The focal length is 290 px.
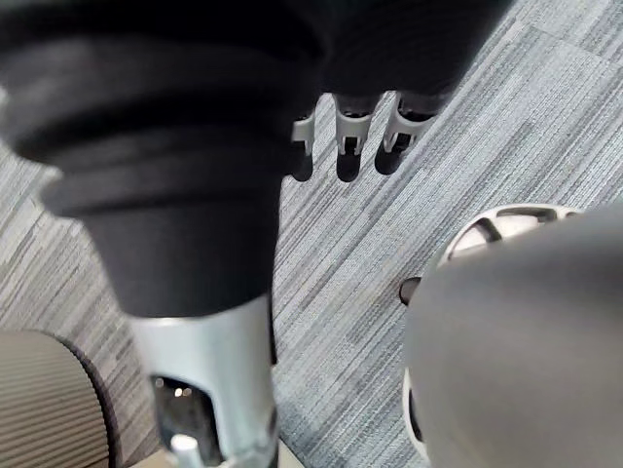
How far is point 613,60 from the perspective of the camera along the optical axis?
512 mm

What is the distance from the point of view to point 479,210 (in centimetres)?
54.3

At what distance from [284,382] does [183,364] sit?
1.943ft

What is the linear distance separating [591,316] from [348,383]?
1.635 ft

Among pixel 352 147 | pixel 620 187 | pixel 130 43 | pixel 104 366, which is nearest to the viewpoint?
pixel 130 43

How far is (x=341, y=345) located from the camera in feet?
1.856

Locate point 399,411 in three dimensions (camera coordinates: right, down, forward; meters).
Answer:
(0.168, 0.291, 0.512)

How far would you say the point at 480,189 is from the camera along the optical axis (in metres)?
0.548

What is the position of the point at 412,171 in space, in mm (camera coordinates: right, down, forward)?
(219, -148, 593)

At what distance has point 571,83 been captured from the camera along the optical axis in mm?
529

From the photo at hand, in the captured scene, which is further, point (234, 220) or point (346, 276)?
point (346, 276)

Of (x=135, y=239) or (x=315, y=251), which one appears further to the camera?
(x=315, y=251)

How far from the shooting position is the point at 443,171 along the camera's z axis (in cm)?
57.4

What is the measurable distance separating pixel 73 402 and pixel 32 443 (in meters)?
0.115

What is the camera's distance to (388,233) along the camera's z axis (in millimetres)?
583

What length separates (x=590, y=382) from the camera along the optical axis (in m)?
0.097

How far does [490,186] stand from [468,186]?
3.5cm

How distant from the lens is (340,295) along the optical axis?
586 mm

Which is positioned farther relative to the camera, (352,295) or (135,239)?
(352,295)

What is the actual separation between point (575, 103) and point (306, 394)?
729 millimetres

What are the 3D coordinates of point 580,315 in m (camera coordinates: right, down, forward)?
(0.104, 0.027, 0.109)

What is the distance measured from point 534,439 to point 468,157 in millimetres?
563

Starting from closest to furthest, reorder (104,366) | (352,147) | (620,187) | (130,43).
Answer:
(130,43) → (352,147) → (620,187) → (104,366)
